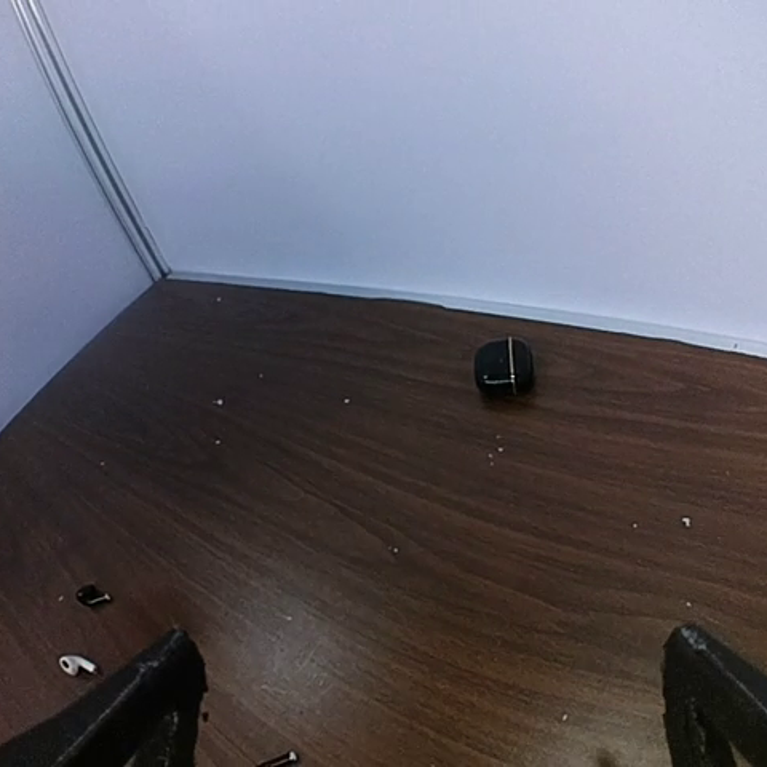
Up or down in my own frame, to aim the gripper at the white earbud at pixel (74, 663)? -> Down.
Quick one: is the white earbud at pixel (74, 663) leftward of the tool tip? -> Yes.
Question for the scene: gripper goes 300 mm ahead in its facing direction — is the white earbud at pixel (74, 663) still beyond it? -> No.
